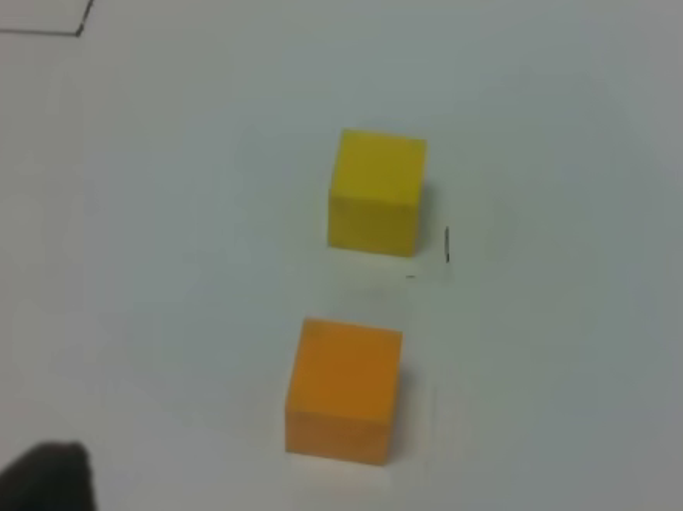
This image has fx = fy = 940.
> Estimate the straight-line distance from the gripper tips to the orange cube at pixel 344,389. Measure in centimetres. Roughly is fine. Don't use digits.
twenty-five centimetres
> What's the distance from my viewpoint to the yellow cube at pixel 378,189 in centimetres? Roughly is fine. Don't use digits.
forty-two centimetres
